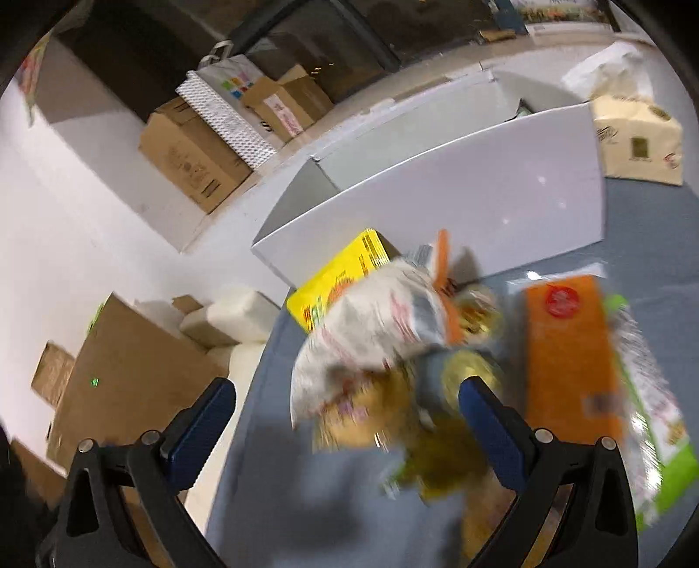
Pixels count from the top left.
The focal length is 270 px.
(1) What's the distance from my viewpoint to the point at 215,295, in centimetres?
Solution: 93 centimetres
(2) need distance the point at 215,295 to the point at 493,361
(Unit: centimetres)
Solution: 97 centimetres
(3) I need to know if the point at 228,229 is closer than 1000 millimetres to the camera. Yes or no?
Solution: Yes
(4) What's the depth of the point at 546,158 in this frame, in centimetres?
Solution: 11 centimetres
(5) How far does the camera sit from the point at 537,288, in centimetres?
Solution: 15 centimetres
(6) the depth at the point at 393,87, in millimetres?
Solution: 363 millimetres
